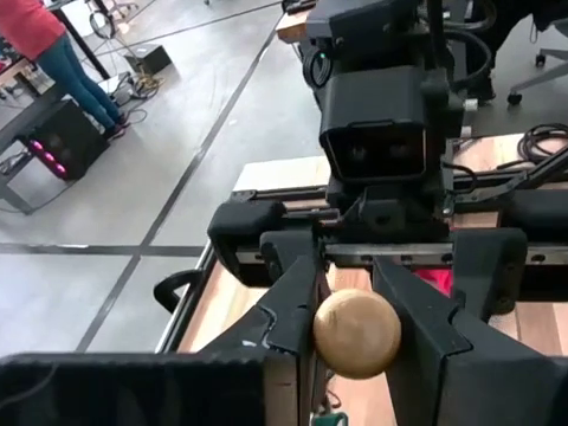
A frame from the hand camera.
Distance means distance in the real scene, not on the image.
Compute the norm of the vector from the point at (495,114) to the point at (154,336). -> approximately 198.6 centimetres
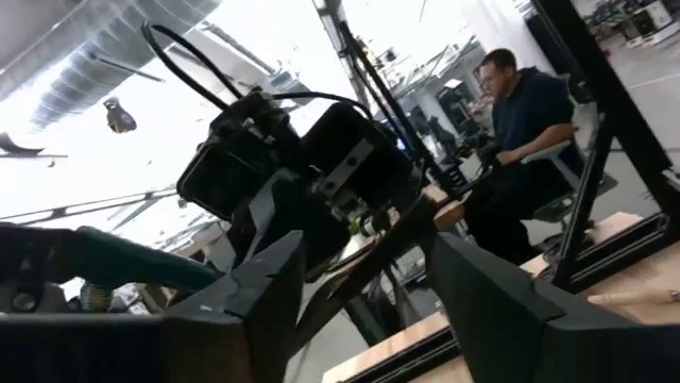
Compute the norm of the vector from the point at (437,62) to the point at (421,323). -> approximately 453.3 centimetres
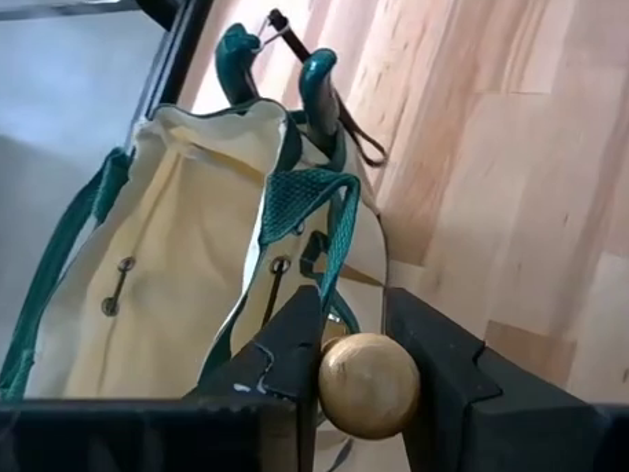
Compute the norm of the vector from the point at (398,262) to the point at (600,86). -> approximately 15.1 centimetres
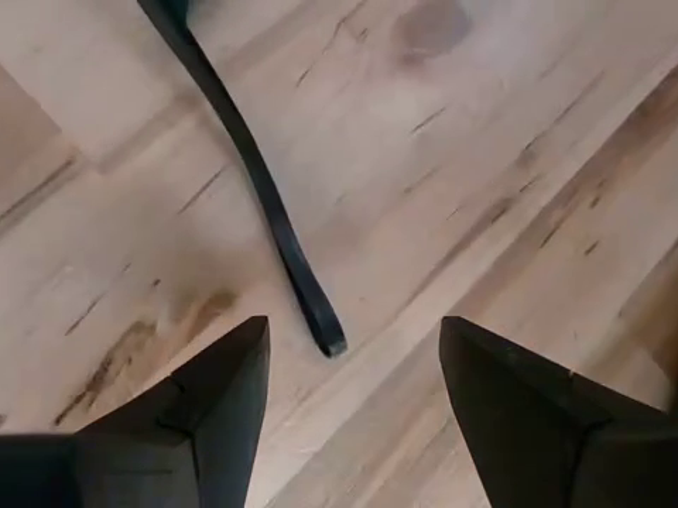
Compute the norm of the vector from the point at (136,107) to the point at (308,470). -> approximately 10.2 centimetres
